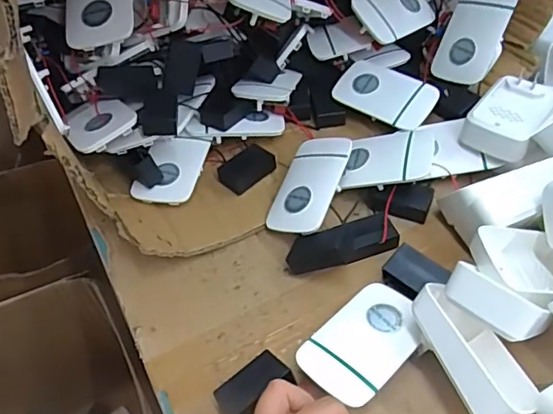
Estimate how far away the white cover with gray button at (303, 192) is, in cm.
46.2
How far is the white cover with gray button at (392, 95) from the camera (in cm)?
53.1
